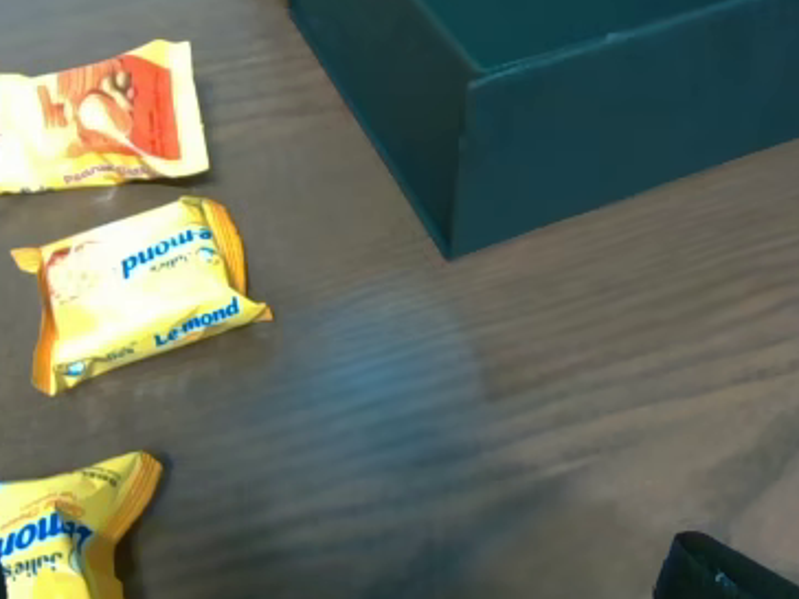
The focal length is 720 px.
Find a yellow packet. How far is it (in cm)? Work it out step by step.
Location: (139, 279)
Edge pixels: (42, 319), (243, 249)
Apparent size = √((243 − 42)² + (319 − 249)²) = 213 px
True size ≈ 7.2 cm
Depth = focal length × true size / apparent size = 720 × 7.2 / 213 = 24.3 cm
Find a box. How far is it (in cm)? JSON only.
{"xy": [569, 58], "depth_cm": 20.3}
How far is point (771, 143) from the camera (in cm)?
28.0
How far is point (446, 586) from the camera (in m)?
0.195
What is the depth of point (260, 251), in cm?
27.2
